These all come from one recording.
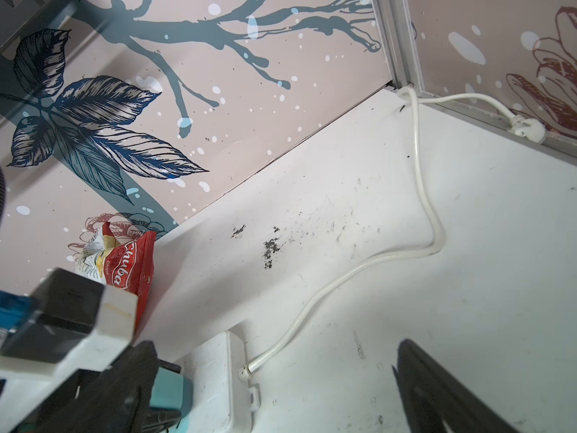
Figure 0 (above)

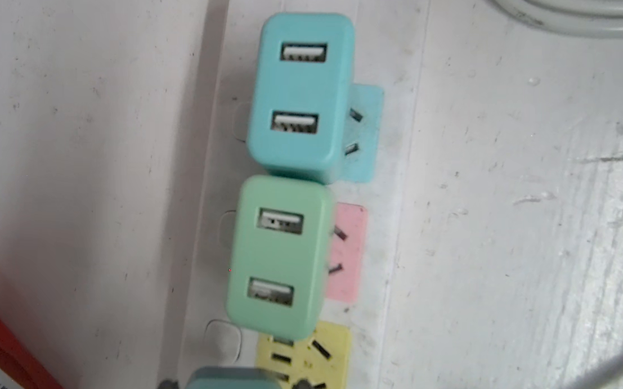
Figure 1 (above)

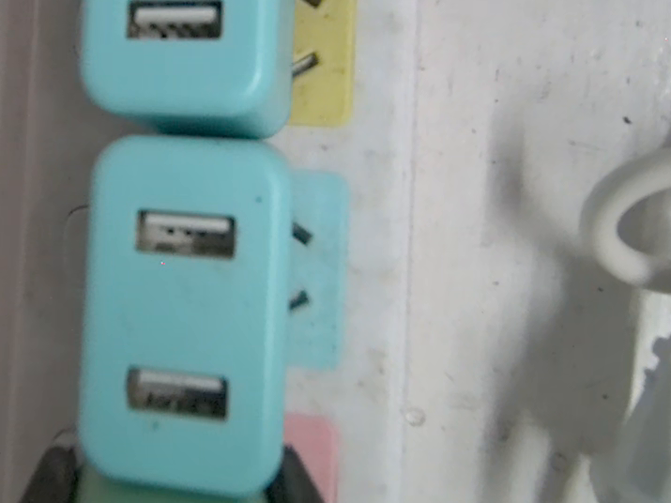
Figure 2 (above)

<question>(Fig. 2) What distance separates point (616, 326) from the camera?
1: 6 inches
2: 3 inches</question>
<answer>1</answer>
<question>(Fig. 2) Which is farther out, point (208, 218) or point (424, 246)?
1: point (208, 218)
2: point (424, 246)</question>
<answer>2</answer>
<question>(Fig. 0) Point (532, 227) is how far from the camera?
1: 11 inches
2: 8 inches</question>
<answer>2</answer>
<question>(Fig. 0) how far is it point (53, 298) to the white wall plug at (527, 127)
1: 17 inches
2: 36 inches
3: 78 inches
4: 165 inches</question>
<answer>1</answer>
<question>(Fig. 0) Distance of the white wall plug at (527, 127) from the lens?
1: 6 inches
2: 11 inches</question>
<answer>2</answer>
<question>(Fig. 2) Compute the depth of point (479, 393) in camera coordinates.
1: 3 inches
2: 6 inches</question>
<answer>2</answer>
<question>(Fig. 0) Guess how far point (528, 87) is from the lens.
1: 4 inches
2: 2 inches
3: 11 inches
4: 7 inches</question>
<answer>3</answer>
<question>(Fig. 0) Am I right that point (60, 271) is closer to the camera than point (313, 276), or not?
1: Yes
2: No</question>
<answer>1</answer>
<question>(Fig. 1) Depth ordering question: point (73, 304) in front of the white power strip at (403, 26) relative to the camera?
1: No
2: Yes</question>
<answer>1</answer>
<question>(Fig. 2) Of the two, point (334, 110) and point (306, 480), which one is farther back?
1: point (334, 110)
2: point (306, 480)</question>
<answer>1</answer>
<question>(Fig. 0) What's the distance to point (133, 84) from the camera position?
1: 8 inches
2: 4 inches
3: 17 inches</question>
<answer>3</answer>
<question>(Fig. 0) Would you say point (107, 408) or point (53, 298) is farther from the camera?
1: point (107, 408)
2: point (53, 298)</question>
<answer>2</answer>
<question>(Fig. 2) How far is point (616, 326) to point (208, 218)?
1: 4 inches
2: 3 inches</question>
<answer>1</answer>
